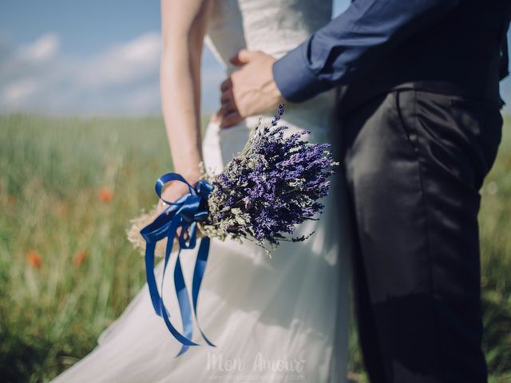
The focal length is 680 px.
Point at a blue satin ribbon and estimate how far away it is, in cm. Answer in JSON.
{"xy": [168, 229], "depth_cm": 126.5}
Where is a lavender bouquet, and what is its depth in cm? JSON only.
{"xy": [237, 209], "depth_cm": 118.8}
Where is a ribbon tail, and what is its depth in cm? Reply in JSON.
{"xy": [153, 283], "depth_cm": 128.3}
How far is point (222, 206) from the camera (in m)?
1.23
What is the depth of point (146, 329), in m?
1.45
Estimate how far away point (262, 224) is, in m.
1.16
